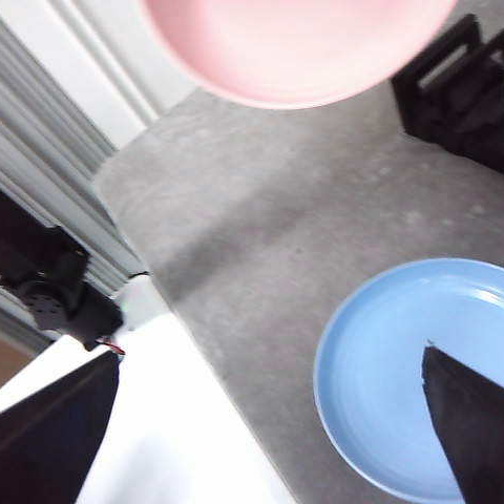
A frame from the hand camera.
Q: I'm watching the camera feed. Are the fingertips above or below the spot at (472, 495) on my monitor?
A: above
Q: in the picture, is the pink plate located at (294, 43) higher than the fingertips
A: yes
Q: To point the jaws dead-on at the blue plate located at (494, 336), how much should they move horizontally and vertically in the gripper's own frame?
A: 17 cm right, then 13 cm down
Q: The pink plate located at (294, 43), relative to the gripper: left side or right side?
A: right
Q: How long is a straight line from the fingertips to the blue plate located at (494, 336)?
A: 31 cm
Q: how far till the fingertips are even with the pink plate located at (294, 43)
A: 26 cm
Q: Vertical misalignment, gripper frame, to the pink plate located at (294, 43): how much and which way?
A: 9 cm up
